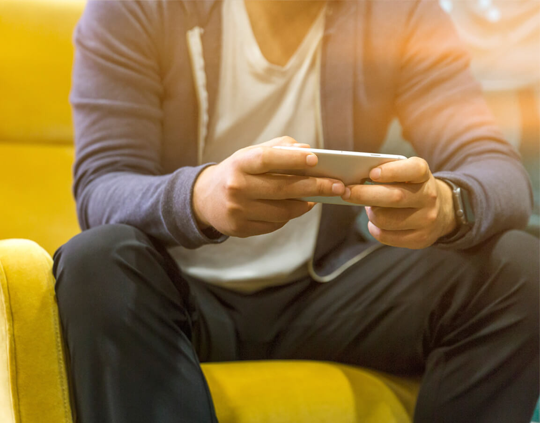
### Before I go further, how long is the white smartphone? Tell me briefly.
13 cm.

